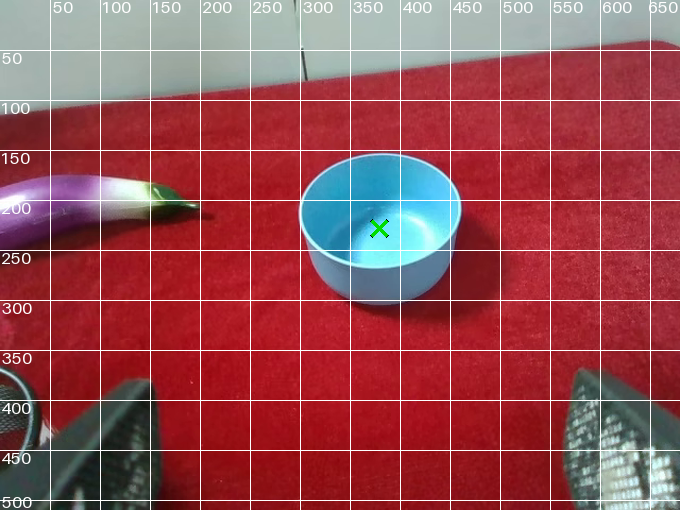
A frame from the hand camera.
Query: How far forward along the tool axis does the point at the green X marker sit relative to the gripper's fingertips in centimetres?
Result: 35.4
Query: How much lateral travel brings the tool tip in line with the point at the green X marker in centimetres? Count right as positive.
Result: 3.8
